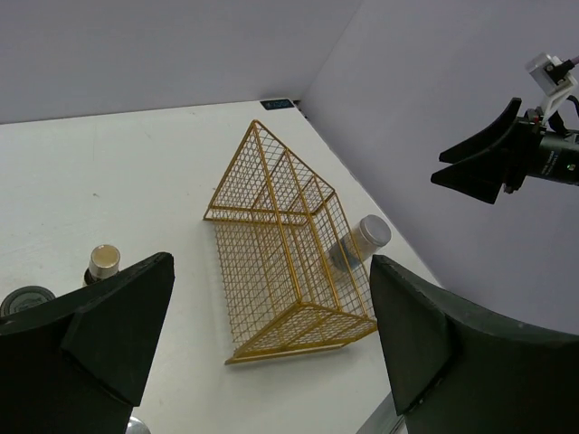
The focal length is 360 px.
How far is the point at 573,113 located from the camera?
0.628 meters

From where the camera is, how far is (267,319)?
580 mm

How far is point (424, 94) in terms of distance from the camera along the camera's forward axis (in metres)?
0.797

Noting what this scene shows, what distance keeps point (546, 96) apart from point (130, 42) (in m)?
0.595

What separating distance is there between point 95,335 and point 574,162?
48.2 cm

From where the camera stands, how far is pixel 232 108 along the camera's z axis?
2.787 ft

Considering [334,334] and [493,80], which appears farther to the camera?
[493,80]

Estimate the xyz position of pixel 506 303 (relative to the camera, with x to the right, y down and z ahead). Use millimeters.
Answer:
(511, 190, 803)

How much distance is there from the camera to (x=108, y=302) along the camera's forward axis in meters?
0.095

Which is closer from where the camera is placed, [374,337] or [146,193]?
[146,193]

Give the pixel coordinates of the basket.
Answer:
(280, 262)

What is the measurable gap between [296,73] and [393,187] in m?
0.389

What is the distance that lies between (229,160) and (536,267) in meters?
0.685

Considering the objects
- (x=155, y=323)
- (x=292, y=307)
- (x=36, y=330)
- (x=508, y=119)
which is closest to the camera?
(x=36, y=330)

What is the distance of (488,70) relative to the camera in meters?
0.699

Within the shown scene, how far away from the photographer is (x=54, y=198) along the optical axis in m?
0.531

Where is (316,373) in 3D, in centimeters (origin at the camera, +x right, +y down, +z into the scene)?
(5.4, 24.6, 56.7)

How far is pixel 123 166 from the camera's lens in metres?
0.618
